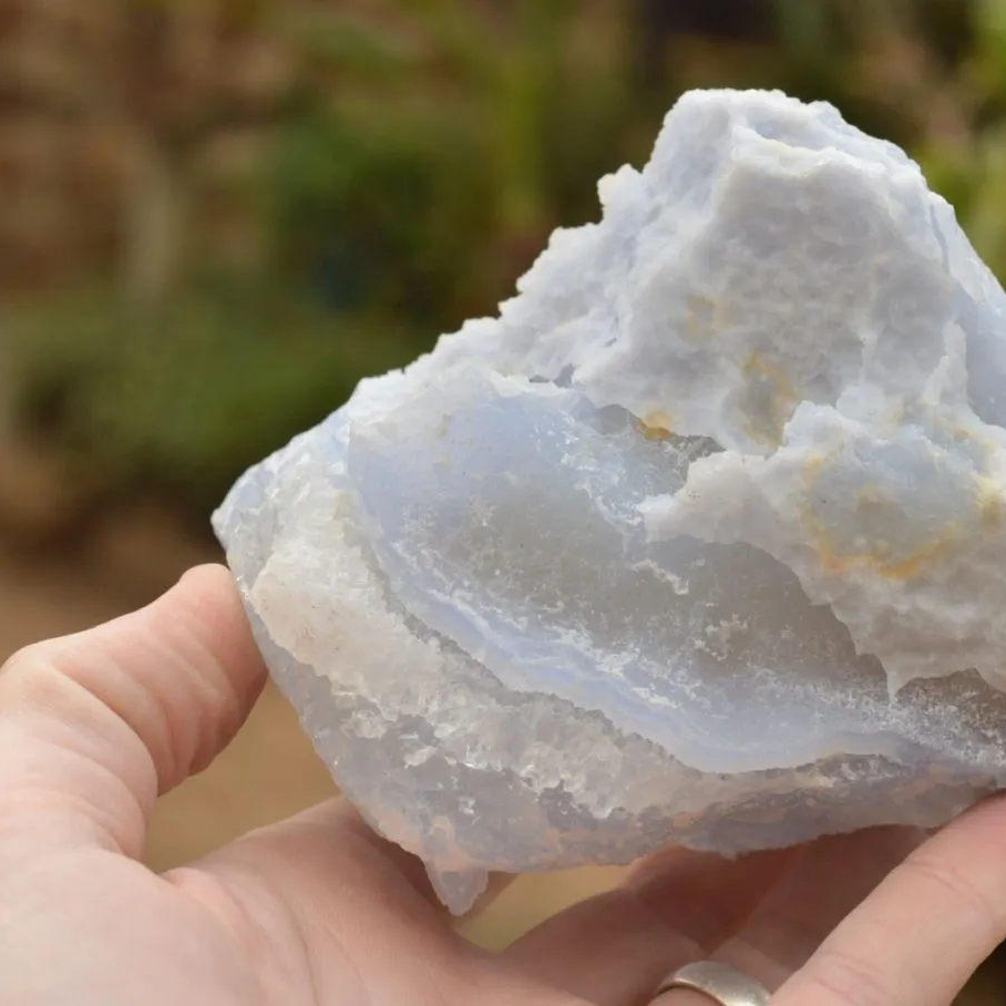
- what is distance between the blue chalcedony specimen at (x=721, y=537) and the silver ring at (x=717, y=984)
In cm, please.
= 7.9
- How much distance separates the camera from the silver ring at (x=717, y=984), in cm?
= 34.5
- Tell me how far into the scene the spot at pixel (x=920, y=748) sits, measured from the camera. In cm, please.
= 32.4
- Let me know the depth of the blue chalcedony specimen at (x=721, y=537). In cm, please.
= 31.6
